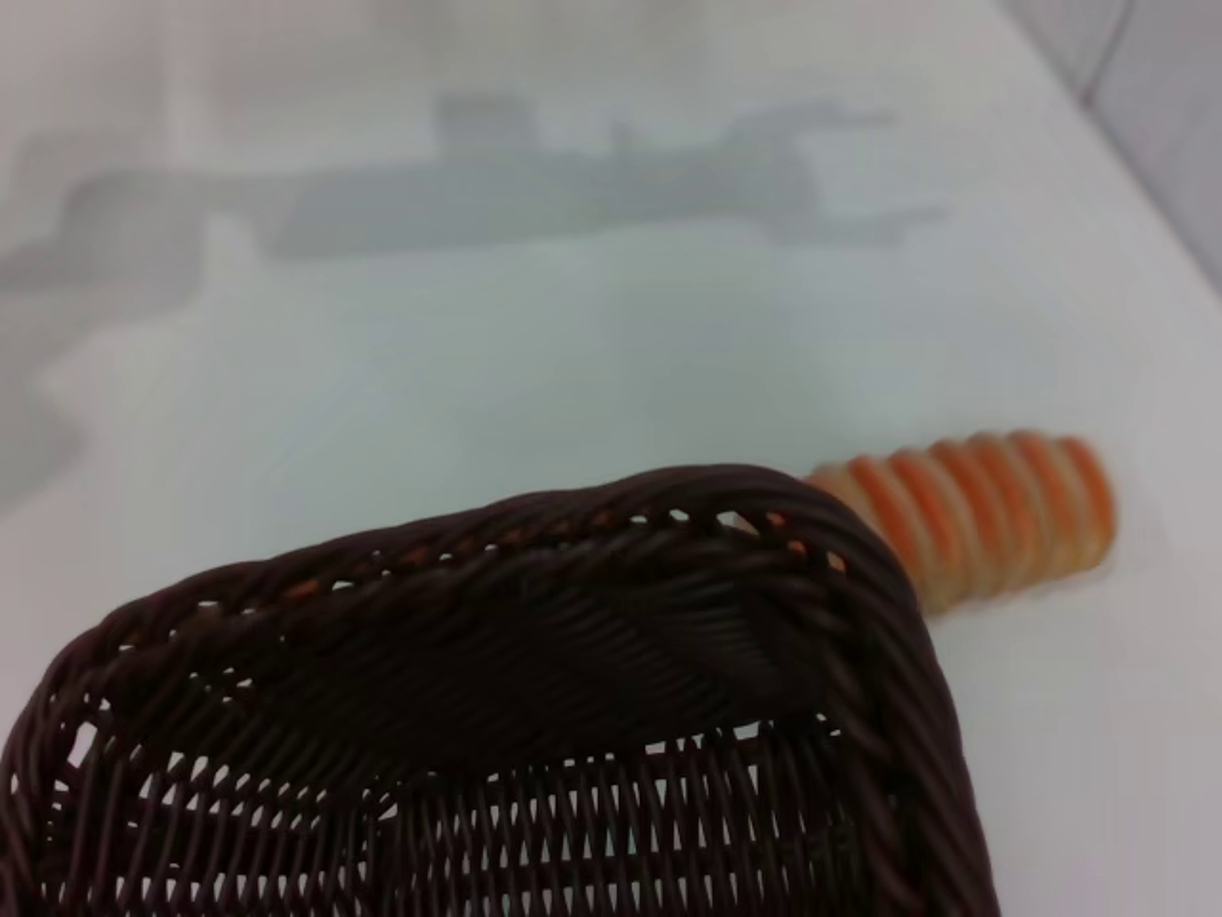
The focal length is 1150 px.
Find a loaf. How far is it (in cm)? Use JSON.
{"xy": [974, 512], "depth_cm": 40.3}
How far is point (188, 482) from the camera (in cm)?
43.8
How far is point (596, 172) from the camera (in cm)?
55.4
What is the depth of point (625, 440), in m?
0.464
